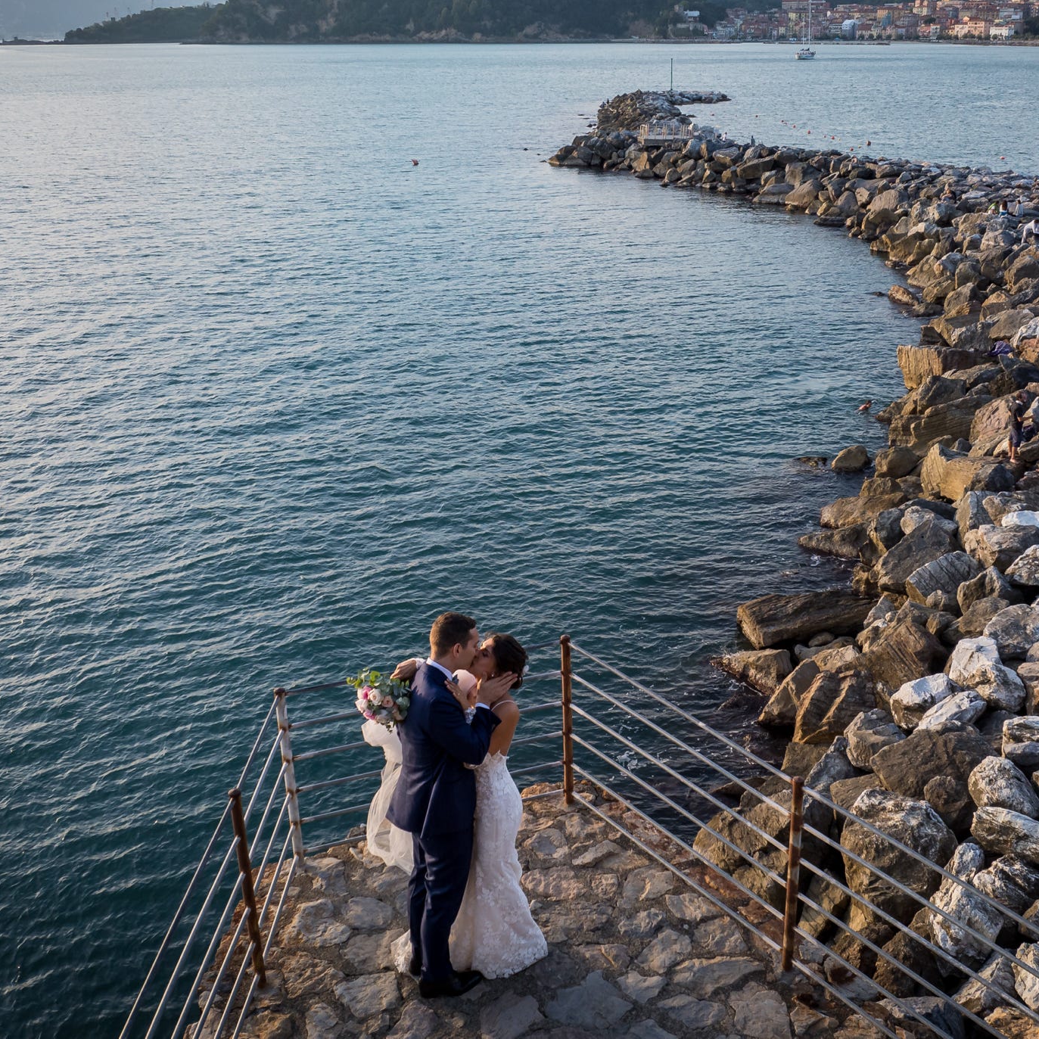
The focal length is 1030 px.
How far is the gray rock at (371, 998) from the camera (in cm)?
604.3
